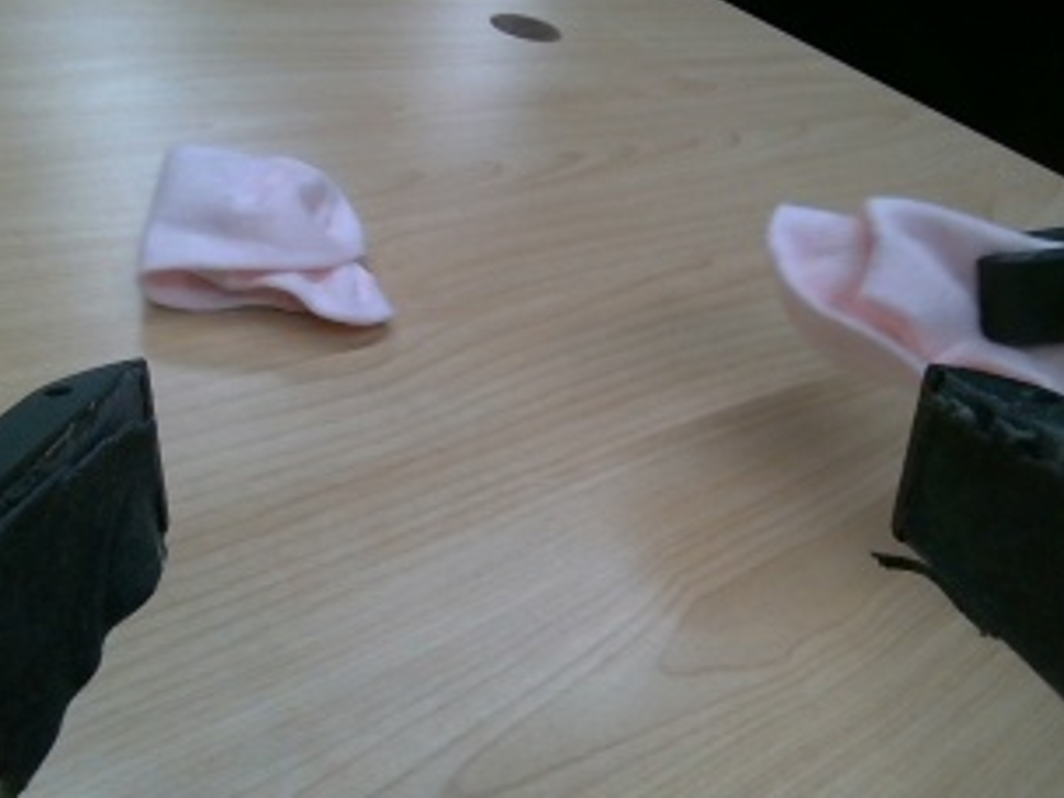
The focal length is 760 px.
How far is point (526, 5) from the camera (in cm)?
54.7
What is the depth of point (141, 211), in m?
0.276
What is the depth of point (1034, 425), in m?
0.073
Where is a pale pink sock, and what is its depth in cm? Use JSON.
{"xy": [253, 239], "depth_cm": 23.7}
